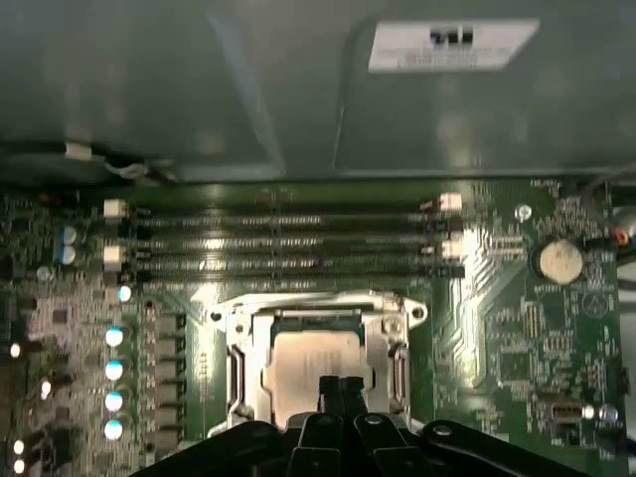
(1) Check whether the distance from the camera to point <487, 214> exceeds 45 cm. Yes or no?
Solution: no
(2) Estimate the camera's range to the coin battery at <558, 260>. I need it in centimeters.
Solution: roughly 18 cm
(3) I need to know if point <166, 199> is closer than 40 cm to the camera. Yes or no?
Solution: yes
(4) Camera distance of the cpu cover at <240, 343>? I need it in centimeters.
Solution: roughly 18 cm
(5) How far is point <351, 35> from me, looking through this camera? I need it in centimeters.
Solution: roughly 7 cm
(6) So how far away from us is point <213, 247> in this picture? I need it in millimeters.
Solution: roughly 186 mm
